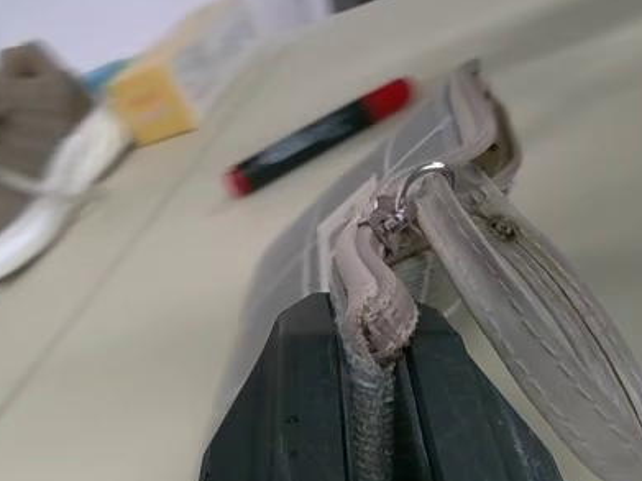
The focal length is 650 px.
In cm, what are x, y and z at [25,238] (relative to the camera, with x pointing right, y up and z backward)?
(-19.1, 0.1, -40.7)

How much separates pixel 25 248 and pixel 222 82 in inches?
9.84

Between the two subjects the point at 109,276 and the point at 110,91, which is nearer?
the point at 109,276

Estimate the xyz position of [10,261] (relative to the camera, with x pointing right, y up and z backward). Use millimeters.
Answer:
(-195, -13, -396)

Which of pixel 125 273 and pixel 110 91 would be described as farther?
pixel 110 91

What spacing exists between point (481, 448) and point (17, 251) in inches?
15.62

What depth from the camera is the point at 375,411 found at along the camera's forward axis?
71 mm

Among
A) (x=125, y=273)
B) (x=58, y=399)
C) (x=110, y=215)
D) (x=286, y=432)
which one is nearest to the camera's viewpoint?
(x=286, y=432)

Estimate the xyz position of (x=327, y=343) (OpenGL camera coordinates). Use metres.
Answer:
(0.001, -0.012, -0.074)

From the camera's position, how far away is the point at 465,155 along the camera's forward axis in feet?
0.348

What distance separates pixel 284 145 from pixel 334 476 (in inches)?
12.59

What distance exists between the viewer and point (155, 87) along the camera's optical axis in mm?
511

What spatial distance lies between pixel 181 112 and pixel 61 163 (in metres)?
0.106

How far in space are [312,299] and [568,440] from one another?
0.122 feet

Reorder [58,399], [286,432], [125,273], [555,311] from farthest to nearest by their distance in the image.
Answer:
[125,273]
[58,399]
[555,311]
[286,432]

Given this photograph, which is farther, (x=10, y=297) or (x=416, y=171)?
(x=10, y=297)

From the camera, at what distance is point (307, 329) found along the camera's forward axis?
0.076 meters

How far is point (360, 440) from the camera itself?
0.069m

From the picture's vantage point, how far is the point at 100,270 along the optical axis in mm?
364

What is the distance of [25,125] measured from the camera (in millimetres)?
448

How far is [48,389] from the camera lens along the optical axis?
0.278m

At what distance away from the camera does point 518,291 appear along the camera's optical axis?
8.6cm
